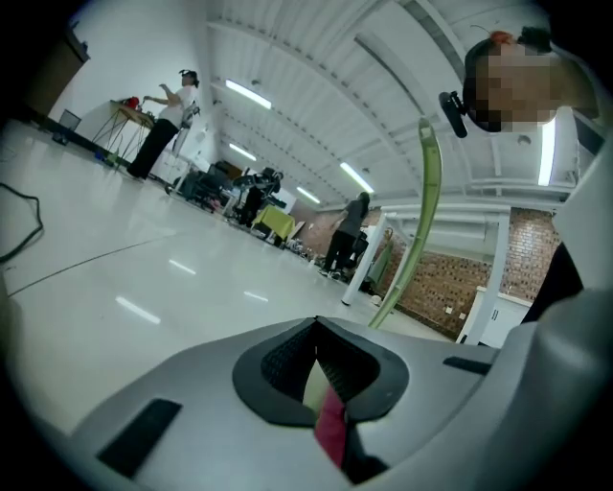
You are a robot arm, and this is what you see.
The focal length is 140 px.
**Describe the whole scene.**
A wide, round-edged view shows a large white room with a shiny pale floor, an arched ceiling with strip lights, and some brick wall. Several people stand around the room near tables and equipment. A grey gripper fills the bottom of the view, and a long, curved green object rises behind it.

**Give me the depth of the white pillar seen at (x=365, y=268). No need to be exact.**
0.9 m.

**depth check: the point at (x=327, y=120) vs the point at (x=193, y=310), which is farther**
The point at (x=327, y=120).

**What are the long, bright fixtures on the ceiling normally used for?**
They are used to light up the room.

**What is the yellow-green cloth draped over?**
A table

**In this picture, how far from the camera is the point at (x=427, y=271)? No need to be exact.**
2.3 m.

